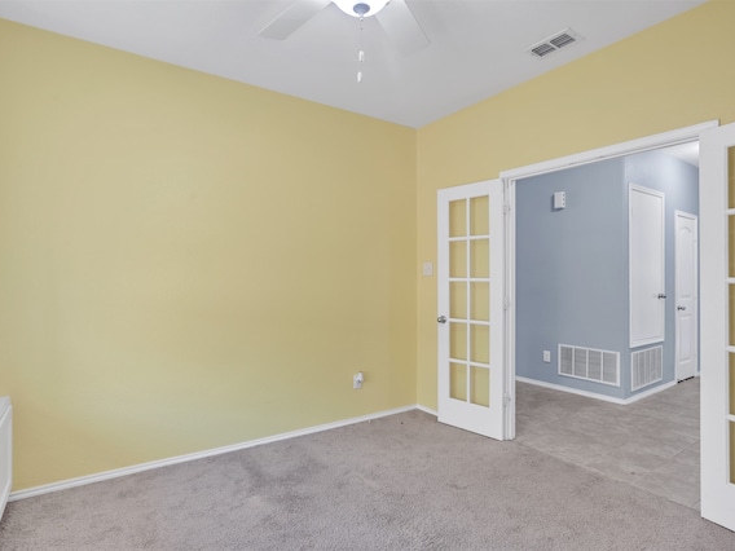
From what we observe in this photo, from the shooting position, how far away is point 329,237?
354 cm

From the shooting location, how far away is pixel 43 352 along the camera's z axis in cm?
240

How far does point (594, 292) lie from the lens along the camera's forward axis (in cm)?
463

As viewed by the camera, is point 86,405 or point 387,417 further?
point 387,417

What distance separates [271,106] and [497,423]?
3082mm

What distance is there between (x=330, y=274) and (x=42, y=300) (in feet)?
6.54

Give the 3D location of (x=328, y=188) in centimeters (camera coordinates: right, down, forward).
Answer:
(-34, -75, 354)

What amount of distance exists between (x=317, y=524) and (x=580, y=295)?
3851 millimetres

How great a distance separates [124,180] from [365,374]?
96.5 inches

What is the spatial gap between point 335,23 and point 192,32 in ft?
2.90

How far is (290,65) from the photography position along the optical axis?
2.85 m

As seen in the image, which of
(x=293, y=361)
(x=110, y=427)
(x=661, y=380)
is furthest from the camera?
(x=661, y=380)

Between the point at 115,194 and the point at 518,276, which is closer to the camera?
the point at 115,194

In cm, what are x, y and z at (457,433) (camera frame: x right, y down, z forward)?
(74, 131, 344)

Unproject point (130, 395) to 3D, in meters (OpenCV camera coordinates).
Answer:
(-1.55, 0.78, 2.65)

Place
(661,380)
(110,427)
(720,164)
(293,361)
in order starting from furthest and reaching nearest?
(661,380) > (293,361) > (110,427) > (720,164)

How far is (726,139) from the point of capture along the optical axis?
7.06 ft

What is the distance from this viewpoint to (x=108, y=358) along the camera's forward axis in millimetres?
2582

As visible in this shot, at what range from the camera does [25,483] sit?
2.35 m

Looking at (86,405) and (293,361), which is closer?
(86,405)

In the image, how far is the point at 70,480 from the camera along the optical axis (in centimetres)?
246

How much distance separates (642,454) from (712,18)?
2806mm

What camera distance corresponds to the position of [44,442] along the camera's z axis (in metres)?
2.40
